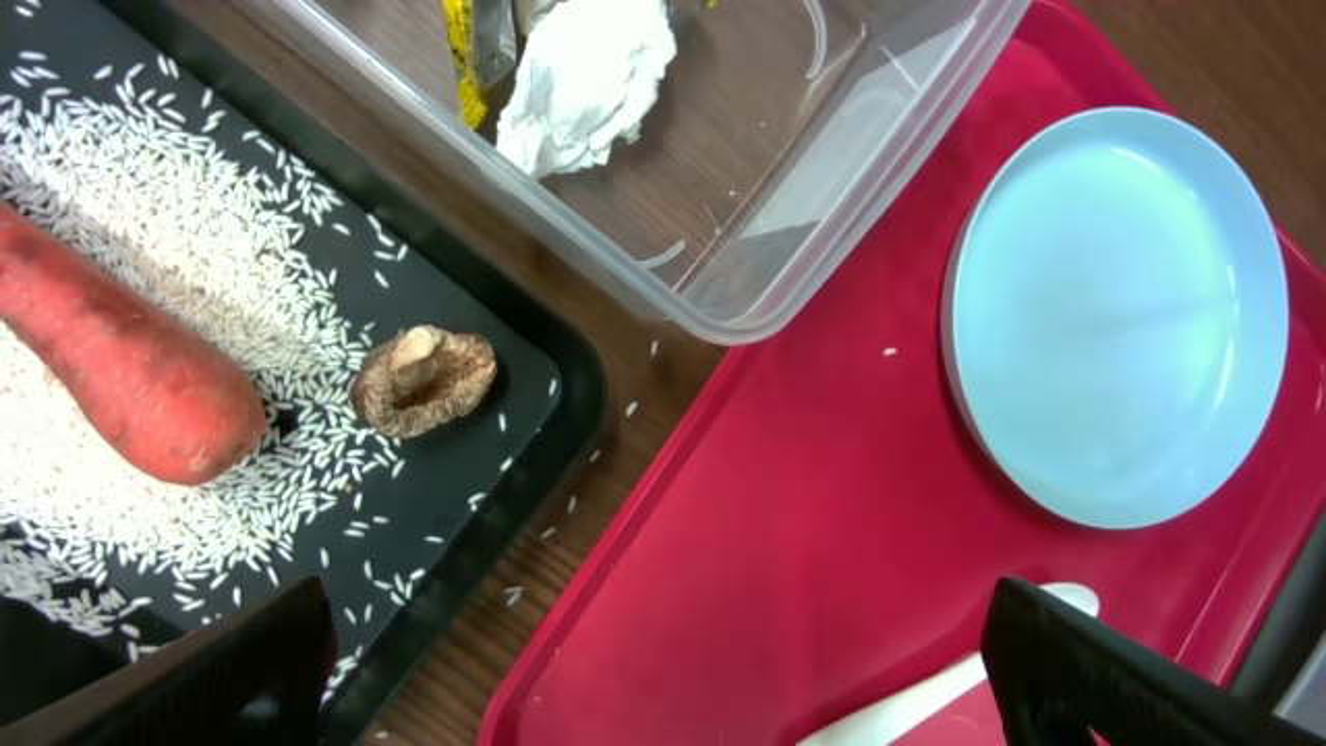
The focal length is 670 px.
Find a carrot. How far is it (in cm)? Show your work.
Pixel: (168, 400)
Edges: (74, 400), (145, 300)
Size in pixels = √((145 - 74)² + (400 - 300)²) = 123 px
Real size ≈ 3.3 cm
Depth = focal length · real size / size in pixels = 670 · 3.3 / 123 = 18.0 cm
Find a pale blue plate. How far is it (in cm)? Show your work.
Pixel: (1115, 299)
Edges: (1116, 108), (1116, 527)
Size in pixels = 527 - 108 = 419 px
Real size ≈ 18.9 cm
Depth = focal length · real size / size in pixels = 670 · 18.9 / 419 = 30.2 cm
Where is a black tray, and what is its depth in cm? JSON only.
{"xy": [463, 297], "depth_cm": 24.3}
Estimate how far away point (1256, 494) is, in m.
0.341
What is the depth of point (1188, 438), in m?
0.321
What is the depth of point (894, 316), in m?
0.286
